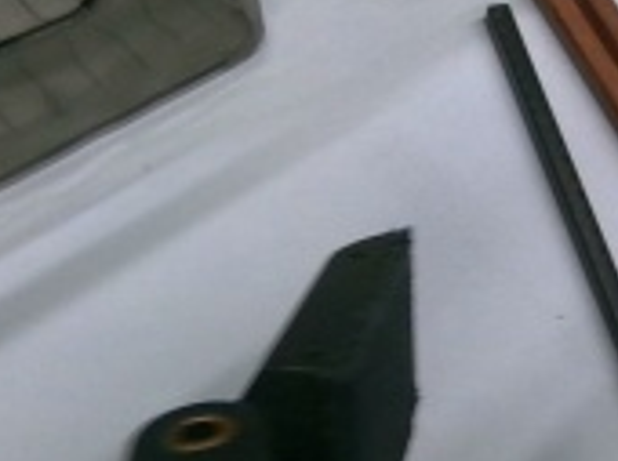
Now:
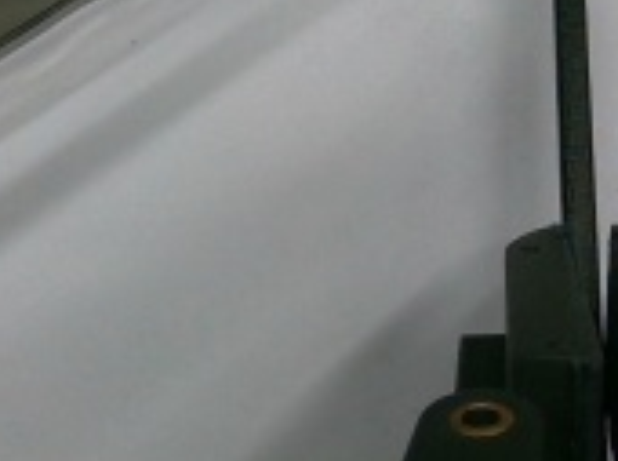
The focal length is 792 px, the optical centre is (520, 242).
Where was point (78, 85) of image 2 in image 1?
[94, 201]
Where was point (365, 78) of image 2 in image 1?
[343, 208]
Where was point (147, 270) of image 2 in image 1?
[137, 366]
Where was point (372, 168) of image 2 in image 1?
hidden
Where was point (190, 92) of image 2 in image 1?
[191, 212]
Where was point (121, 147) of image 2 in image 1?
[126, 256]
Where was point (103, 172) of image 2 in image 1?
[108, 278]
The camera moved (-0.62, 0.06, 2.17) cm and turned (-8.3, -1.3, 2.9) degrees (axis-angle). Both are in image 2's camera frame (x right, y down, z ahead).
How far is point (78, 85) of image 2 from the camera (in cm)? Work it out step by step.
Match in image 1: (94, 201)
Lens distortion: small
With the camera's turn undone = (94, 201) rotated by (8.3, 1.3, -2.9) degrees = (106, 107)
Parallax in x = 106 - 78 = 28 px
Pixels from centre = 106 - 520 = -414 px
Depth = (focal length · move right - pixels from centre · move ahead) / parallax = (792 · (-0.62) - (-414) · 2.17) / 28 = (-491.04 - (-898.38)) / 28 = 407.34 / 28 = 14.5 cm
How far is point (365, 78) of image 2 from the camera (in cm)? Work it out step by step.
Match in image 1: (343, 208)
Lens distortion: small
With the camera's turn undone = (343, 208) rotated by (8.3, 1.3, -2.9) degrees = (355, 101)
Parallax in y = 101 - 78 = 23 px
Pixels from centre = 101 - 242 = -141 px
Depth = (focal length · move down - pixels from centre · move ahead) / parallax = (792 · 0.06 - (-141) · 2.17) / 23 = (47.52 - (-305.97)) / 23 = 353.49 / 23 = 15.4 cm
